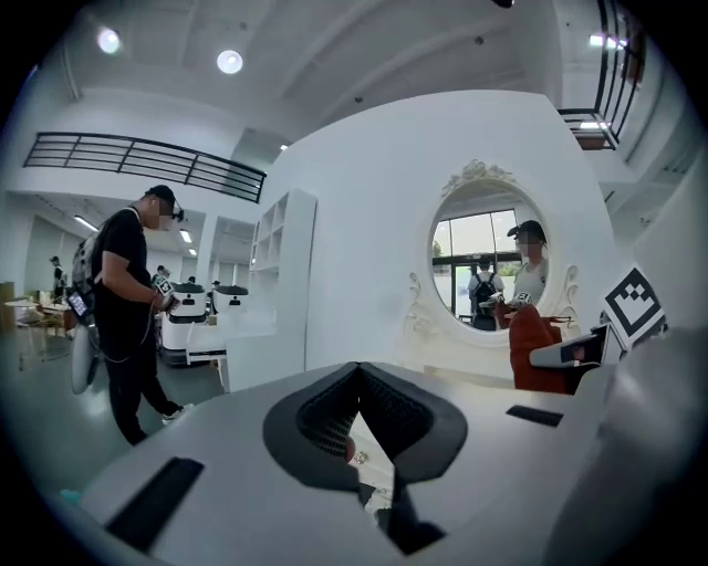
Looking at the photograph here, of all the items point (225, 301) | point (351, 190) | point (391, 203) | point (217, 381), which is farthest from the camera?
point (225, 301)

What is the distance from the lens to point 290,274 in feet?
3.843

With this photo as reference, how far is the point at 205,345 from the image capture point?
2.678 feet

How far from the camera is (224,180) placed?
8.118ft

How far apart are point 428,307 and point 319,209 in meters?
1.139

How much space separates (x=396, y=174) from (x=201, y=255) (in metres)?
3.086

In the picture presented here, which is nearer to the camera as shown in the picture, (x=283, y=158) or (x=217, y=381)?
(x=217, y=381)

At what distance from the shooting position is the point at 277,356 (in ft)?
3.516

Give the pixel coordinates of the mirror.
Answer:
(488, 266)

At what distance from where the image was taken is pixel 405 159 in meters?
0.779

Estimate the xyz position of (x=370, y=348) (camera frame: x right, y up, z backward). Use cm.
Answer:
(7.7, -34.4, -81.6)

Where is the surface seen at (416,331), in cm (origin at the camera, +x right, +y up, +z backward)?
(25.1, -20.3, -64.4)

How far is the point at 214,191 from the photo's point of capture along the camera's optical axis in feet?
7.425

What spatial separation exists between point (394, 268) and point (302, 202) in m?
0.958

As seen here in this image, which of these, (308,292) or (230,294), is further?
(230,294)

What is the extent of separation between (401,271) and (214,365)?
250.6cm

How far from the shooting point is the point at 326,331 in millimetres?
1076

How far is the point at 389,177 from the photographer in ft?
2.765
